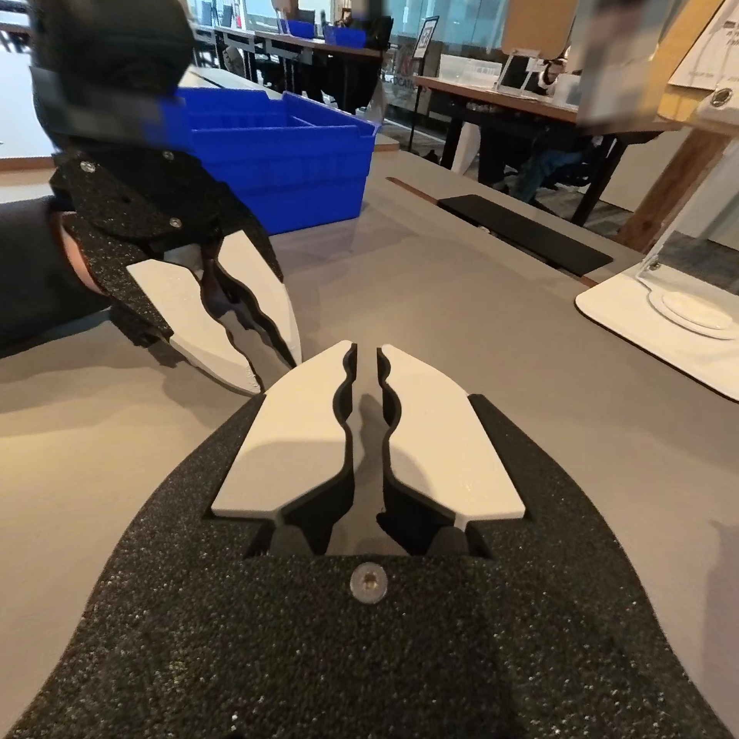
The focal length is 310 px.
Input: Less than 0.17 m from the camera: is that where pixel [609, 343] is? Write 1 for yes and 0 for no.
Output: 0
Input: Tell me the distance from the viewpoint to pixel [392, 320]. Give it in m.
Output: 0.28 m
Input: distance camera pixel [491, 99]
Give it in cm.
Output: 150 cm
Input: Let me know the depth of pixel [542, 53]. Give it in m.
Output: 1.39 m
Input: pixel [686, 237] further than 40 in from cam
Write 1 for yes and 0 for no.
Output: 1
